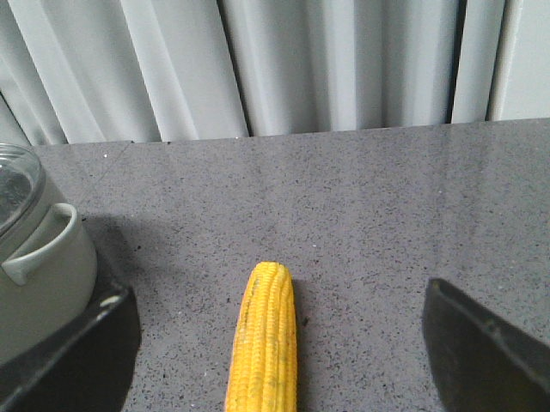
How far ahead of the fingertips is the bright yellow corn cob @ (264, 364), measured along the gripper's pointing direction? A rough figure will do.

The bright yellow corn cob @ (264, 364) is 0.14 meters ahead.

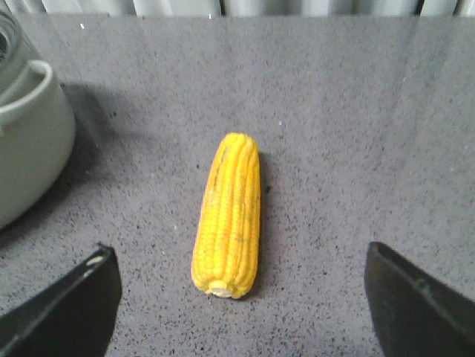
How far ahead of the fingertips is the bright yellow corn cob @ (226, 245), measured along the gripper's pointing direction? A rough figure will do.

The bright yellow corn cob @ (226, 245) is 0.13 meters ahead.

